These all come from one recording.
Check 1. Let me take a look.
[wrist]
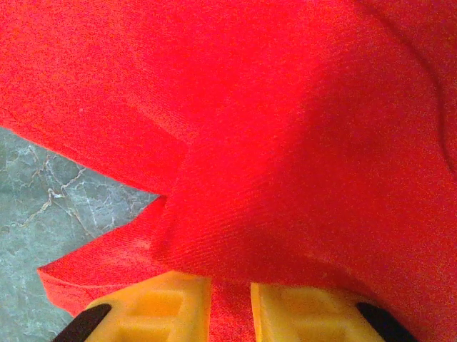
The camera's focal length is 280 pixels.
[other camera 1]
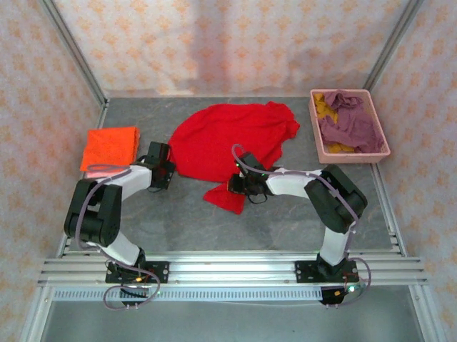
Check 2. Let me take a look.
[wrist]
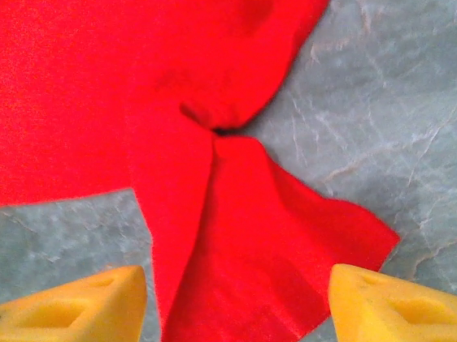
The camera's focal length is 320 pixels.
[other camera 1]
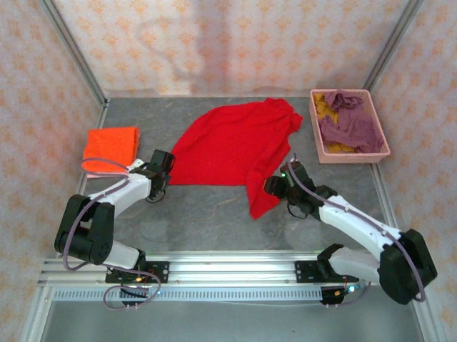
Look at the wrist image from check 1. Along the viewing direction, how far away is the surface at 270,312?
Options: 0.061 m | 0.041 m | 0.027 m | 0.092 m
0.061 m
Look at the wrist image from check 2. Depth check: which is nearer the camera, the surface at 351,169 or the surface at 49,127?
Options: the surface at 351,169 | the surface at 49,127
the surface at 351,169
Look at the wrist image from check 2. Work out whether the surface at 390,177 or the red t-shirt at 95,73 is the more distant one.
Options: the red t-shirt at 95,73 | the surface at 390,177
the red t-shirt at 95,73
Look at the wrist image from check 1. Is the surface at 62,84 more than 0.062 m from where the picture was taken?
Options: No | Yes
Yes
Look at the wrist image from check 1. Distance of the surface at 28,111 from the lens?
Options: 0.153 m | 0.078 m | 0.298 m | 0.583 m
0.153 m
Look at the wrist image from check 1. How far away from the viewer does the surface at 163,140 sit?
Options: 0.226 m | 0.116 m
0.116 m
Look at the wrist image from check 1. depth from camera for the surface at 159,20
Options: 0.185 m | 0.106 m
0.106 m
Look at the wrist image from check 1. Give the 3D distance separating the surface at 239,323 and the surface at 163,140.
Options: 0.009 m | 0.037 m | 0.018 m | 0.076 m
0.076 m
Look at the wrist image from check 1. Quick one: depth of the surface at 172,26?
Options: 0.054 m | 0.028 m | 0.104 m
0.104 m
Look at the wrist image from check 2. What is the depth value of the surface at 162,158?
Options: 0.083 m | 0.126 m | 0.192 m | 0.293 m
0.192 m
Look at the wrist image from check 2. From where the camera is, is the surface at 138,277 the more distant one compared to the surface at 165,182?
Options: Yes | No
No
